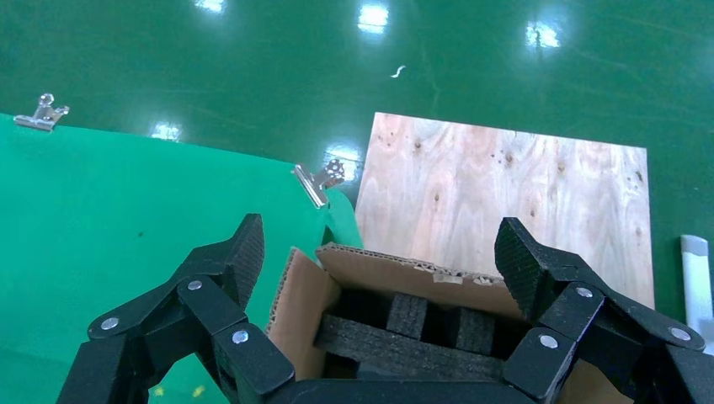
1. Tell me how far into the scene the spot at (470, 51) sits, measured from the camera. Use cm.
around 56.6 cm
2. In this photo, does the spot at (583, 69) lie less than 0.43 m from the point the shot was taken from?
nope
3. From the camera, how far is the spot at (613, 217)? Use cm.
around 47.7 cm
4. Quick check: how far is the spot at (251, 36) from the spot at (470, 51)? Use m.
around 0.361 m
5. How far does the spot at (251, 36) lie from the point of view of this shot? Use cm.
around 61.7 cm
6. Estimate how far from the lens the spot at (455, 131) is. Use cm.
around 53.1 cm
